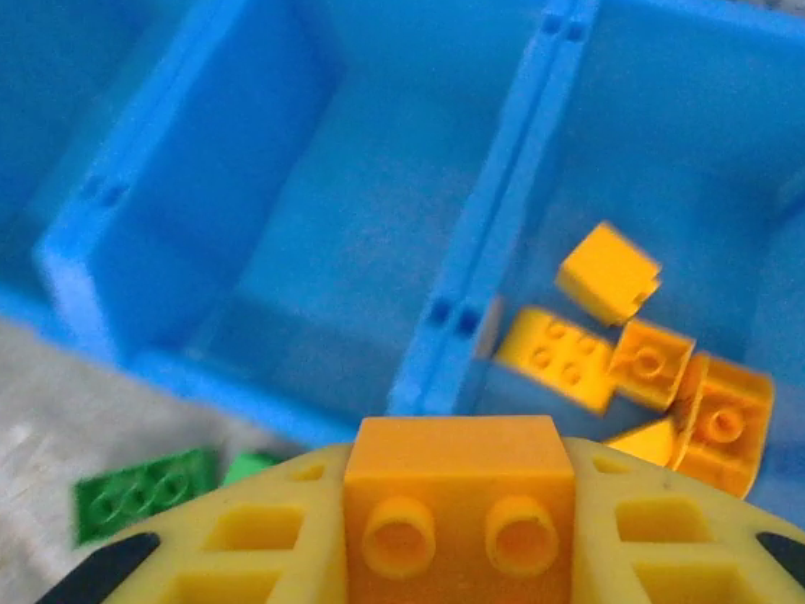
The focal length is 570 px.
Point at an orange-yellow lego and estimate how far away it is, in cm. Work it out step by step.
Location: (608, 276)
Endpoints: (576, 249), (641, 303)
Apparent span = √((641 − 576)² + (303 − 249)²) = 85 px
True span ≈ 4.3 cm
Distance = focal length × true span ÷ apparent span = 570 × 4.3 ÷ 85 = 28.8 cm
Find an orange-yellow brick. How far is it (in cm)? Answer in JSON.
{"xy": [459, 503], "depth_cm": 7.4}
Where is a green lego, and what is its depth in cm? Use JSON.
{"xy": [113, 499], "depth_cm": 27.6}
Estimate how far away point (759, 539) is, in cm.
6.0
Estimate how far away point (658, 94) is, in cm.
29.2
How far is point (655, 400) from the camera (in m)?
0.262
